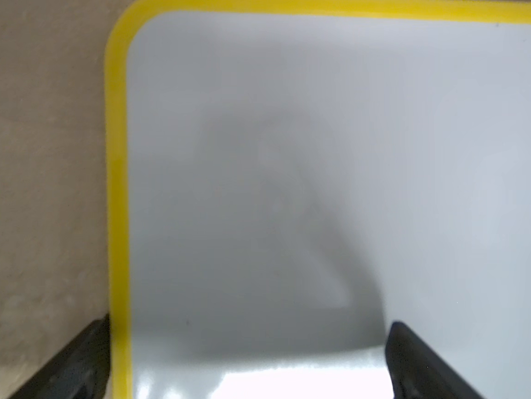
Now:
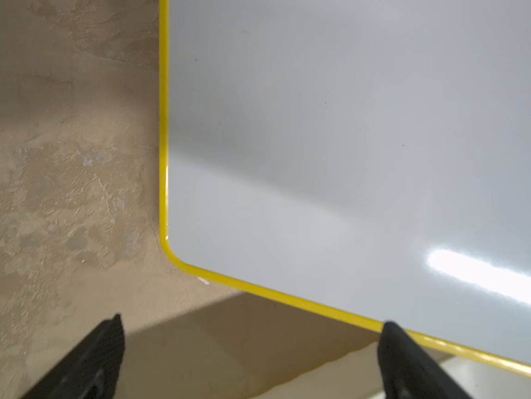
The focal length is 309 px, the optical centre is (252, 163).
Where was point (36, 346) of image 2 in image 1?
out of view
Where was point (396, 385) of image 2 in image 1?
on the gripper
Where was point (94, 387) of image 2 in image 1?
on the gripper
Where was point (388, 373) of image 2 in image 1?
on the gripper
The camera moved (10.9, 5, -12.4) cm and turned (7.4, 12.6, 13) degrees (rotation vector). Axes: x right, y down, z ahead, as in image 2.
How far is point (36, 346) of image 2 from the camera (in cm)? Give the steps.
In image 1: out of view, so can't triangulate
Depth ≈ 19.2 cm
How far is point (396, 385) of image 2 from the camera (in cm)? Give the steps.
In image 1: it moves with the camera, so can't triangulate
Depth ≈ 8.4 cm
